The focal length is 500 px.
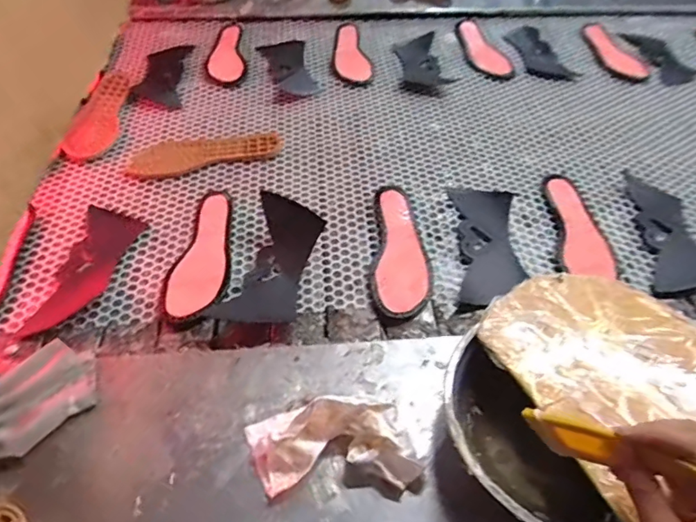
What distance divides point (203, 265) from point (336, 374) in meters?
0.231

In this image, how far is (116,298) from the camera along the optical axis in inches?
24.30

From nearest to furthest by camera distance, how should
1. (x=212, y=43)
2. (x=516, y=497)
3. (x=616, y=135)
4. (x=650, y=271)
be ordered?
(x=516, y=497) → (x=650, y=271) → (x=616, y=135) → (x=212, y=43)

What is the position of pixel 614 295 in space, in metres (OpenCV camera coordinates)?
(0.271, 0.036, 0.508)

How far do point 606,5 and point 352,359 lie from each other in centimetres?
101.2

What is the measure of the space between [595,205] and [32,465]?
2.465ft

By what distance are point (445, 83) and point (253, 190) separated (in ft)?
1.435

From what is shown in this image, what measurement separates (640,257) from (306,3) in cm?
85.4

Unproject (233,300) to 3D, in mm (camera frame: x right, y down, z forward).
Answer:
(-140, 48, 607)

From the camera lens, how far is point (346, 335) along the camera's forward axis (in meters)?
0.587

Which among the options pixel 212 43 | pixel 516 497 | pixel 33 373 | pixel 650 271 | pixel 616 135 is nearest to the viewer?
pixel 516 497

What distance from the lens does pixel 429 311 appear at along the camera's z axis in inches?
23.95

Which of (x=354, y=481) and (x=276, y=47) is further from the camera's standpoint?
(x=276, y=47)

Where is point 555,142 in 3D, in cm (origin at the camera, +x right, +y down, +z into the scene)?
(34.2, -19.6, 82.5)

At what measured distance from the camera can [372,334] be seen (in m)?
0.589

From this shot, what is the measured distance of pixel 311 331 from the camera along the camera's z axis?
59.1 cm

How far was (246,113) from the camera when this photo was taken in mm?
887

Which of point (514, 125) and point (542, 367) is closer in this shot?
point (542, 367)

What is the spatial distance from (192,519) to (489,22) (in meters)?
1.065

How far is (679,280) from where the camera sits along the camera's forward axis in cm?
63.4

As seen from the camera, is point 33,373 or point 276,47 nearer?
point 33,373

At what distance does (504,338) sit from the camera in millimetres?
474

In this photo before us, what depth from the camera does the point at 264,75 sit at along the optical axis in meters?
0.954
